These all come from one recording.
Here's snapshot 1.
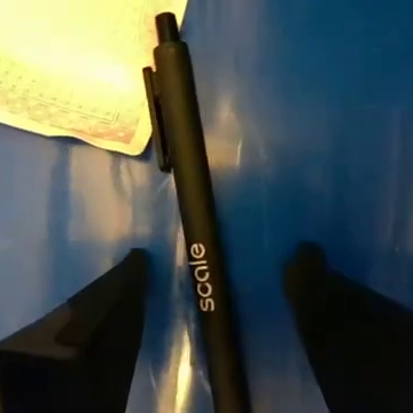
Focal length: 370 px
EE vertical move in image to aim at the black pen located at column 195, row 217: up
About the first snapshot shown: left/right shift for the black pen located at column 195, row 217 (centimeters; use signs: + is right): -0.8
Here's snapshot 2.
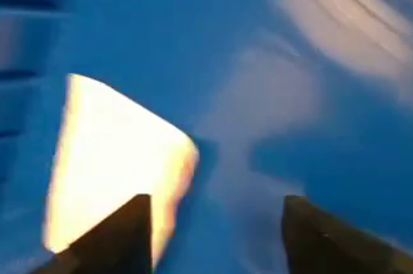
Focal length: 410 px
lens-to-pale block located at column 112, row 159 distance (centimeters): 14.9
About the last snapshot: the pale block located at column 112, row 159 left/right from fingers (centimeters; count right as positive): -3.5
